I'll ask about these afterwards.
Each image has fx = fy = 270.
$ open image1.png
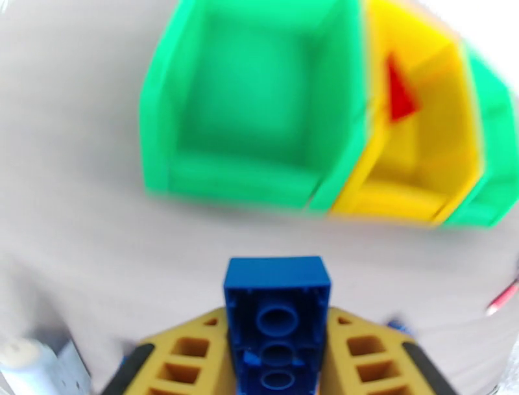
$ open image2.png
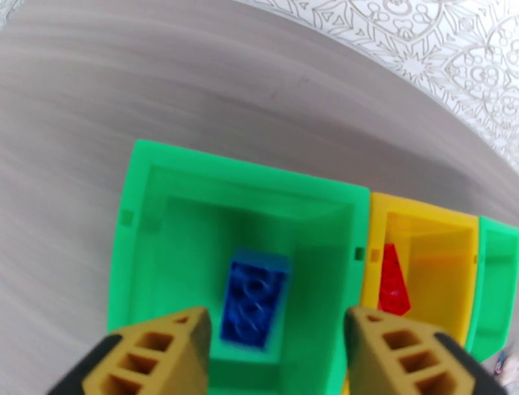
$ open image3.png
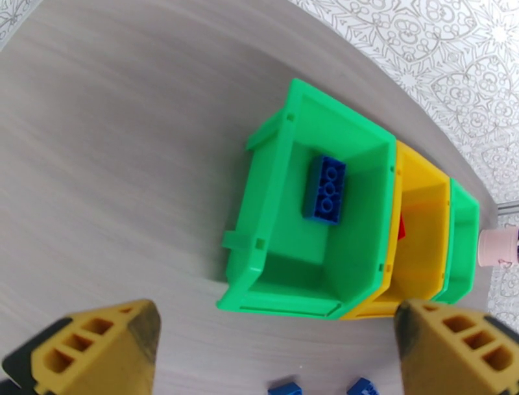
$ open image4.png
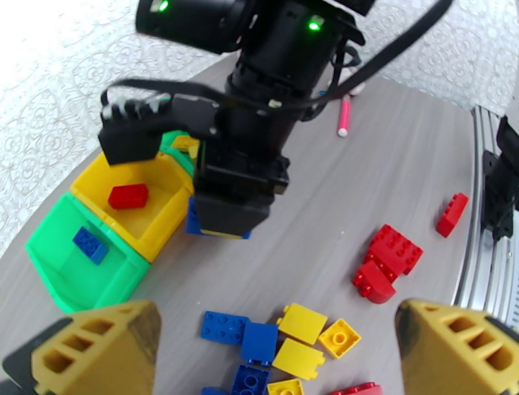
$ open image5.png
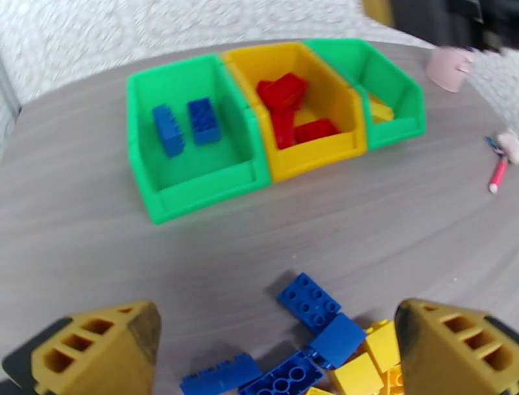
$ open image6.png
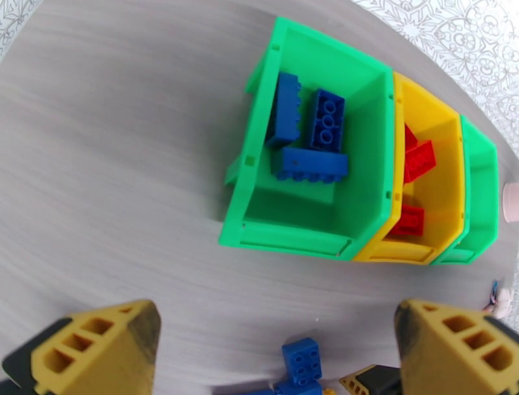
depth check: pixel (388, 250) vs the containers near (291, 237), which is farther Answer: pixel (388, 250)
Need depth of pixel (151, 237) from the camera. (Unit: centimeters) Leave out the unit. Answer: 21.1
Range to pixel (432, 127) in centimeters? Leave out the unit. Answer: 28.8
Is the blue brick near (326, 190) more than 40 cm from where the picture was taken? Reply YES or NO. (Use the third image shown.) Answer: NO
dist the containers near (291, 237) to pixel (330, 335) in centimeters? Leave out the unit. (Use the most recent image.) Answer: 13.9
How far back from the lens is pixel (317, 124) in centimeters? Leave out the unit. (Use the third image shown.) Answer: 23.4
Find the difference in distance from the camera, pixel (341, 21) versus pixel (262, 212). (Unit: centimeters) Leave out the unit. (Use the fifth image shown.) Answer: 24.9
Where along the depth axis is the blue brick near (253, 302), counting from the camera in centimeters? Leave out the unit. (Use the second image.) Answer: 14.8
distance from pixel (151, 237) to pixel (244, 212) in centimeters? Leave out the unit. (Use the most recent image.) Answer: 9.3
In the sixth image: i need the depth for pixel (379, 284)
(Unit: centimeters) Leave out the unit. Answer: 28.3
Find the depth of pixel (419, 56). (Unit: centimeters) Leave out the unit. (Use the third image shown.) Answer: 34.9
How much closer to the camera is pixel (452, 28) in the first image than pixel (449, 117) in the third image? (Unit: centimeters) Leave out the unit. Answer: 12.7
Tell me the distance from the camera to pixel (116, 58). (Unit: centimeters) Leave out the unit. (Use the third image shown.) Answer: 20.6
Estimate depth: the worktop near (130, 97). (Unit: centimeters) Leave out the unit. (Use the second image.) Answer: 18.6
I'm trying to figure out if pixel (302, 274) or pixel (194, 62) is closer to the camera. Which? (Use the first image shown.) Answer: pixel (302, 274)
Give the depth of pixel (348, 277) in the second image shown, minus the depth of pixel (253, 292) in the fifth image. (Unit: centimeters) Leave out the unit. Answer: -10.5
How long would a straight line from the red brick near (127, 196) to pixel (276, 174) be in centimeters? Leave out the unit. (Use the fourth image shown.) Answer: 28.7
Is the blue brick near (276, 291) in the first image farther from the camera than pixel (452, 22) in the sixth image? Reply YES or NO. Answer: NO
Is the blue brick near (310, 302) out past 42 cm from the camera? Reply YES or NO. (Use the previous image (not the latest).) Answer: NO
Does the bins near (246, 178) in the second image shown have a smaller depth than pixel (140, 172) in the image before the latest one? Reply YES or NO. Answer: YES
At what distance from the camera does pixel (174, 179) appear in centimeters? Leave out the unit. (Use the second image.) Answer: 12.8
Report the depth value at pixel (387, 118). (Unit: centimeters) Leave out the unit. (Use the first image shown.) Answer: 22.3
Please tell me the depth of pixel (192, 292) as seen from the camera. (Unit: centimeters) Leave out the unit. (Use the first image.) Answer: 18.4
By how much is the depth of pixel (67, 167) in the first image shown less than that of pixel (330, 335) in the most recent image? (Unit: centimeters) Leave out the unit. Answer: 9.1
